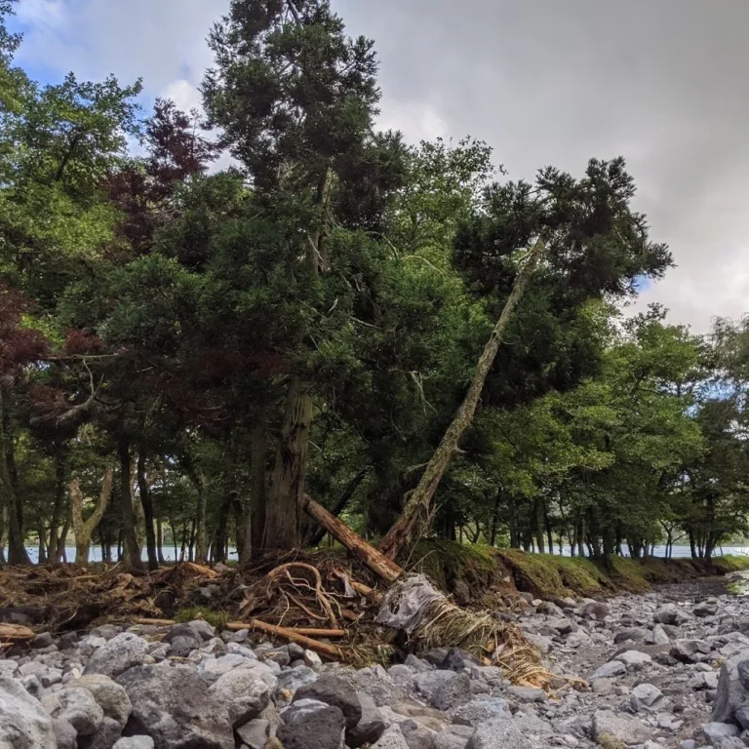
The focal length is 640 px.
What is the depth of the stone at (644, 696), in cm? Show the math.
Endpoints: (630, 696), (663, 696)
True size: about 34.4 cm
Size in pixels = 663 - 630 = 33 px
Distance from the camera = focal length * true size / size in pixels = 640 * 34.4 / 33 = 667.2 cm
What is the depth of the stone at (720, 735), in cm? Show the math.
Endpoints: (703, 732), (738, 732)
True size: about 29.7 cm
Size in pixels = 738 - 703 = 35 px
Distance from the camera = focal length * true size / size in pixels = 640 * 29.7 / 35 = 543.1 cm
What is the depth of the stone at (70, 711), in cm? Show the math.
Endpoints: (47, 694), (96, 730)
True size: about 34.2 cm
Size in pixels = sqrt((96 - 47)^2 + (730 - 694)^2) = 61 px
Distance from the camera = focal length * true size / size in pixels = 640 * 34.2 / 61 = 358.8 cm
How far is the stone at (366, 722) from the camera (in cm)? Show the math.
Endpoints: (367, 694), (351, 748)
True size: about 39.5 cm
Size in pixels = sqrt((367 - 351)^2 + (748 - 694)^2) = 56 px
Distance from the camera = focal length * true size / size in pixels = 640 * 39.5 / 56 = 451.4 cm
